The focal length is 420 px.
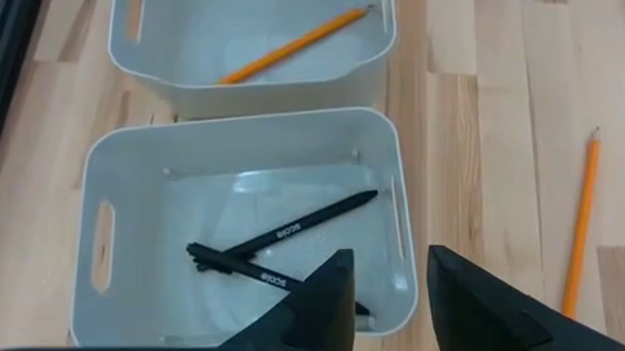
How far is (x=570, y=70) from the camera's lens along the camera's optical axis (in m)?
0.349

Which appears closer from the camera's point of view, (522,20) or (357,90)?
(357,90)

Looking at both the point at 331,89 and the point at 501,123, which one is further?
the point at 501,123

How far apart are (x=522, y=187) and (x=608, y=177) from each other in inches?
2.84

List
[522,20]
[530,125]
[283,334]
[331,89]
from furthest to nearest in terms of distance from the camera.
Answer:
1. [522,20]
2. [530,125]
3. [331,89]
4. [283,334]

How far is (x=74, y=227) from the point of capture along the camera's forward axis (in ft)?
1.129

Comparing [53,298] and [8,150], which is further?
[8,150]

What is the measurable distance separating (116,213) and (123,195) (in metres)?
0.014

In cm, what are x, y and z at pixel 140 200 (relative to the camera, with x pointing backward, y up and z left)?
(-31.5, -1.9, 12.4)

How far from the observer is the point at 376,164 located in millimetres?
317

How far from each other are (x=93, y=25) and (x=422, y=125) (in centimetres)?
31.3

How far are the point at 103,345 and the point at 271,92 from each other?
19.5 cm

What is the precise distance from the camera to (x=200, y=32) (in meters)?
0.389

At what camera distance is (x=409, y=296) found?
0.234 metres

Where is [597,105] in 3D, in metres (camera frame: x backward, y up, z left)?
(-0.337, 0.060, -0.243)

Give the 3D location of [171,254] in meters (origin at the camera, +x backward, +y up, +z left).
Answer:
(-0.327, -0.061, 0.107)

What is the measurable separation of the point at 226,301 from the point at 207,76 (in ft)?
0.625

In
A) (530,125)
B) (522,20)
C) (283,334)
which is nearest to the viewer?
(283,334)

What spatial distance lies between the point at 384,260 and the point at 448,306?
0.752 feet

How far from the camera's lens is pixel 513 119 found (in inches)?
13.37

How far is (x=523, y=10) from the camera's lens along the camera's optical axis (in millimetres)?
372

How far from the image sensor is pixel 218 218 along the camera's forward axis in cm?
33.4

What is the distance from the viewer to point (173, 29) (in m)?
0.383
